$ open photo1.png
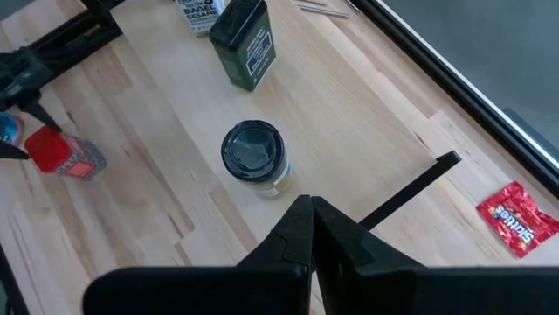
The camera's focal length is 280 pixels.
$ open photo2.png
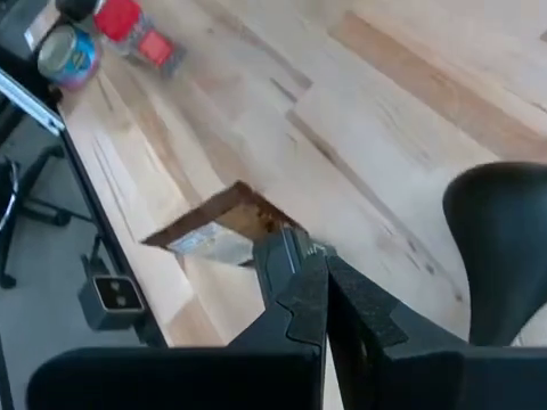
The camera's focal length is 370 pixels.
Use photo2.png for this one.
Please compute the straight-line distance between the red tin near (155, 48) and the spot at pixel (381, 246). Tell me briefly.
Best guess: 33.8 centimetres.
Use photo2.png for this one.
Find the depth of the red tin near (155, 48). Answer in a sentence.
The depth is 42.9 centimetres.
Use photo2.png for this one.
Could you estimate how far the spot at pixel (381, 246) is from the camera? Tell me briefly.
Somewhere near 28.2 centimetres.
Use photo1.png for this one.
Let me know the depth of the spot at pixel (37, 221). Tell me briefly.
Around 45.7 centimetres.
